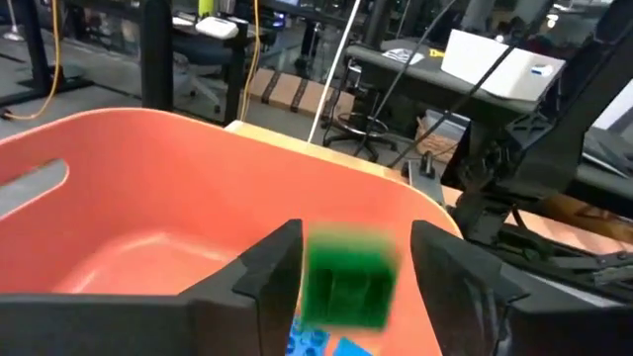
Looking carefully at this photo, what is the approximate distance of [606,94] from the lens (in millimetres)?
280

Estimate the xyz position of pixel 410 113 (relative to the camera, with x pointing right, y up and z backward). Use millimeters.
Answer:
(774, 578, -2708)

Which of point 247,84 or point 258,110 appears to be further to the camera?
point 258,110

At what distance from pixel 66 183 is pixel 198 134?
0.092m

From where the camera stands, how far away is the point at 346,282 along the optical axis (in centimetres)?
12.0

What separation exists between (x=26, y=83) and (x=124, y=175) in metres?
2.808

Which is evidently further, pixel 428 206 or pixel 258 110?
pixel 258 110

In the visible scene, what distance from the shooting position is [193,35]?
1496mm

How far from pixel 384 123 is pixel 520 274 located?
2823mm

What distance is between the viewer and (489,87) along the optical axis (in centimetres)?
60.6

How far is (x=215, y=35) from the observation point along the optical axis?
57.59 inches

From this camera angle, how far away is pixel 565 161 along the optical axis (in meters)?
0.313

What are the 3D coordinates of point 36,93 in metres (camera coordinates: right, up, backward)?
(-1.881, 0.585, -2.104)

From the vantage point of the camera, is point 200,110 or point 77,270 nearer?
point 77,270

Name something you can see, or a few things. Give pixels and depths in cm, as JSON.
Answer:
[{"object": "green cube", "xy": [345, 277], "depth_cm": 12.0}]

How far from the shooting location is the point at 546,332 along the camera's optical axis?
48 mm

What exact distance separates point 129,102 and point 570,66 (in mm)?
2674

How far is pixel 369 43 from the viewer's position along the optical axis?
0.714m
